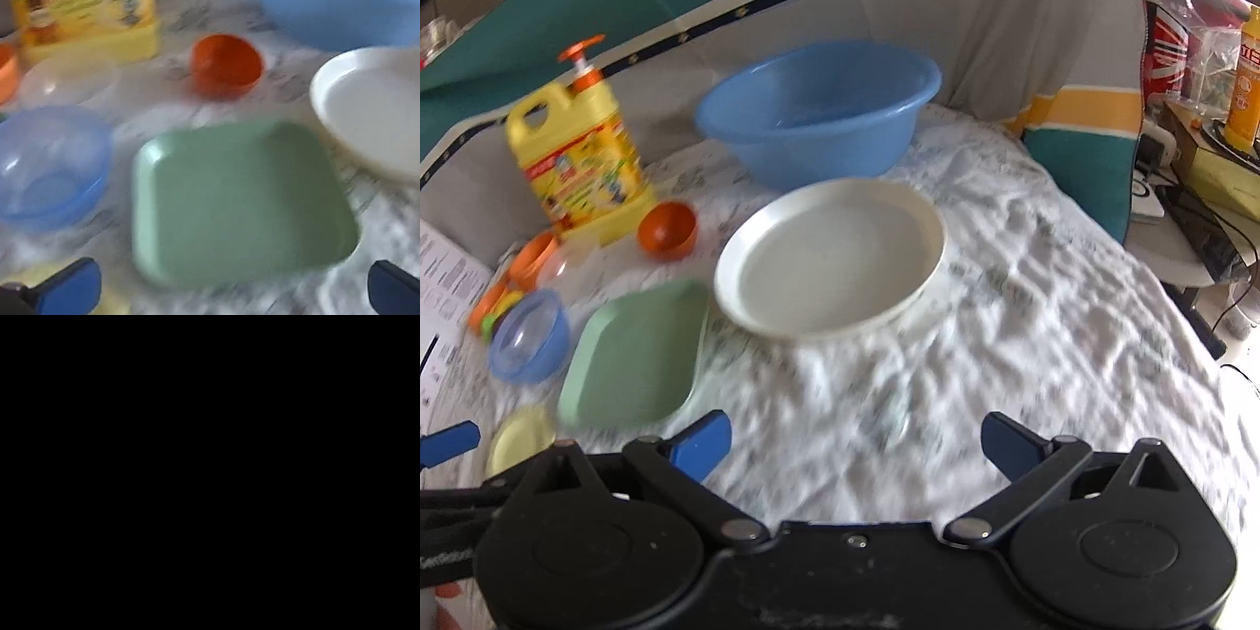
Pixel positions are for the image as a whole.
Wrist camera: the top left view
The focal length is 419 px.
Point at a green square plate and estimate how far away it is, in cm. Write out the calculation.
Location: (240, 199)
Endpoints: (132, 215), (346, 192)
Apparent span = √((346 - 132)² + (215 - 192)²) = 215 px
True span ≈ 14.5 cm
Depth = focal length · true span / apparent span = 419 · 14.5 / 215 = 28.3 cm
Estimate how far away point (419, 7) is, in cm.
35.2
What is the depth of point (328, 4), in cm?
37.4
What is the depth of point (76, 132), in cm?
31.1
